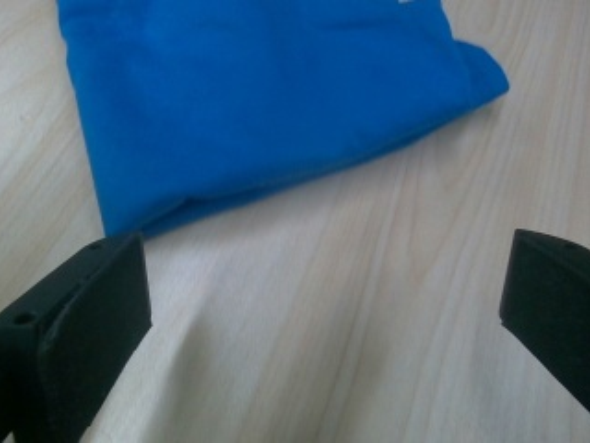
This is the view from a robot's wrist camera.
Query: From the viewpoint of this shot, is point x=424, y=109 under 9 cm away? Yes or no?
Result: no
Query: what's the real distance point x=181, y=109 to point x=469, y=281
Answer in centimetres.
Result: 12.1
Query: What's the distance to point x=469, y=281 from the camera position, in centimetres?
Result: 14.1
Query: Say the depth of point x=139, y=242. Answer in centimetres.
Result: 8.8
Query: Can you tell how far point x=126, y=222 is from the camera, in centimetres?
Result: 12.8
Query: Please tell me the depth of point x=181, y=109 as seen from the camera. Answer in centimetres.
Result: 14.9
